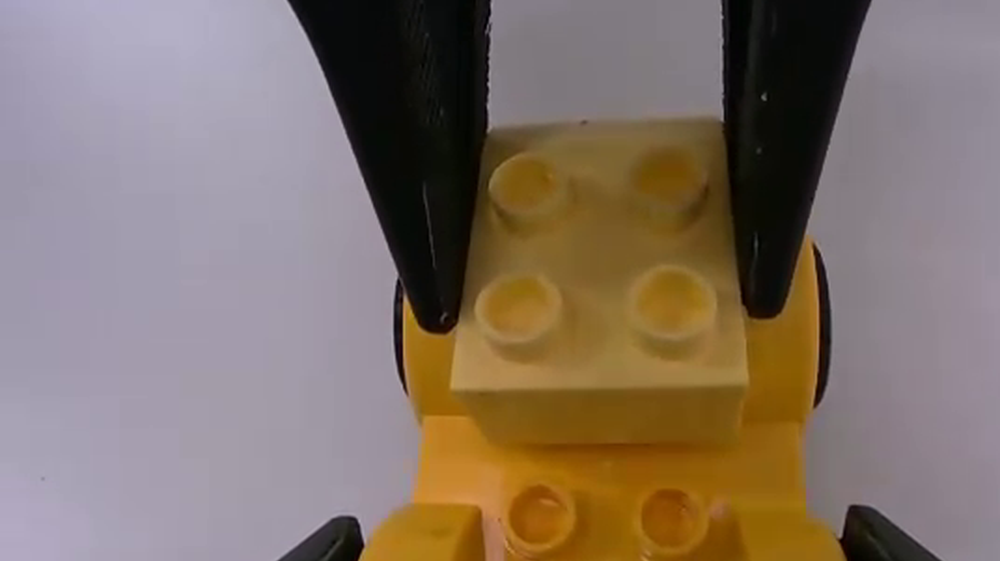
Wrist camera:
To grasp the pale block, the gripper must open about 0.033 meters.
The camera sees the pale block at a depth of 0.089 meters.
